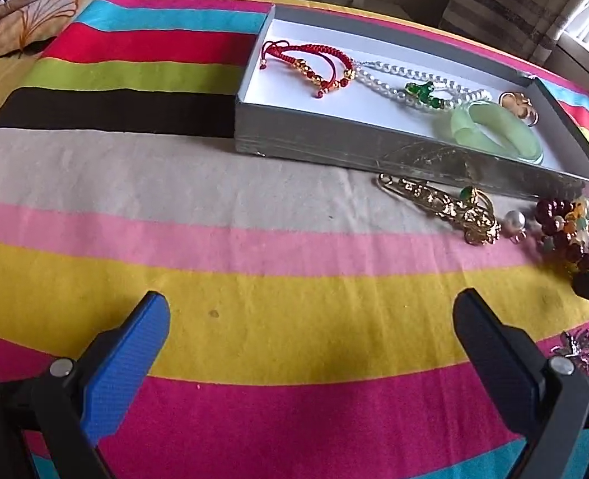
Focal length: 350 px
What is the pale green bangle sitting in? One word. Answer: Box
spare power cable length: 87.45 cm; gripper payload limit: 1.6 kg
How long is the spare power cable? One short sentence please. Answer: The spare power cable is 87.45 cm long.
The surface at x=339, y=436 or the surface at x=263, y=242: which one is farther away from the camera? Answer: the surface at x=263, y=242
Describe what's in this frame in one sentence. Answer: A two-fingered gripper is over a colourful striped cloth, with a grey box of bracelets and other jewellery at the top and more jewellery lying on the cloth to the right.
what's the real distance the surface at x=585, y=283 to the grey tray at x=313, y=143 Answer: 175 mm
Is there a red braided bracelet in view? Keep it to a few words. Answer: Yes, there is.
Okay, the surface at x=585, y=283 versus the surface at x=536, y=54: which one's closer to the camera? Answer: the surface at x=585, y=283
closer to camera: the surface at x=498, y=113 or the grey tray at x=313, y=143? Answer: the grey tray at x=313, y=143
